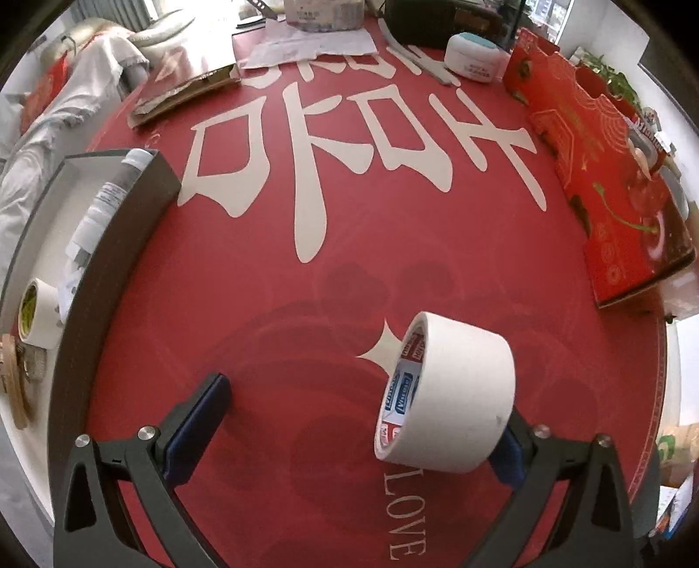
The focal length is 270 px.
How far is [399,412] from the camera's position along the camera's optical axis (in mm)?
96

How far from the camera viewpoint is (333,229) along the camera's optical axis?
132mm

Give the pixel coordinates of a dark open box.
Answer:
(109, 245)

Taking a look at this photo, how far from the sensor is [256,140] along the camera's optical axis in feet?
0.51

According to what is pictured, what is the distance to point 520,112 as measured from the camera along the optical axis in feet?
0.58

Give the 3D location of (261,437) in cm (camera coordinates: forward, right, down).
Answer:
(10.3, -3.5, 6.1)

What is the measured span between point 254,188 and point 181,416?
0.12m

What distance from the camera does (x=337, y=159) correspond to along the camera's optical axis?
147 millimetres

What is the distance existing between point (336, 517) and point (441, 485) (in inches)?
1.95

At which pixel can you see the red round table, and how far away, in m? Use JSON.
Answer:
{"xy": [306, 306], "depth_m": 0.120}

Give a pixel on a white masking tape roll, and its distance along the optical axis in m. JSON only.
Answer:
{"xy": [450, 393], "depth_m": 0.062}

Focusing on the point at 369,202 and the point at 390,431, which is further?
the point at 369,202

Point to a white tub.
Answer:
[474,57]

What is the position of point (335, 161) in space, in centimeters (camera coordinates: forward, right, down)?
(14.6, -0.5, -8.2)

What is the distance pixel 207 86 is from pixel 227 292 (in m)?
0.21

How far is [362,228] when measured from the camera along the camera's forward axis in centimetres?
13.2

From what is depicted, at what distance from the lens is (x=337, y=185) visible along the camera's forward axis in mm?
141

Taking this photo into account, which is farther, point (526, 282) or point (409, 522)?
point (526, 282)

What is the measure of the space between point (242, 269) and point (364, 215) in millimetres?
68

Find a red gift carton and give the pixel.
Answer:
[612, 175]

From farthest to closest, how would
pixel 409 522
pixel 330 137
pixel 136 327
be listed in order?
pixel 330 137
pixel 136 327
pixel 409 522

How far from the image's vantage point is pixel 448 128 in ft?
0.52
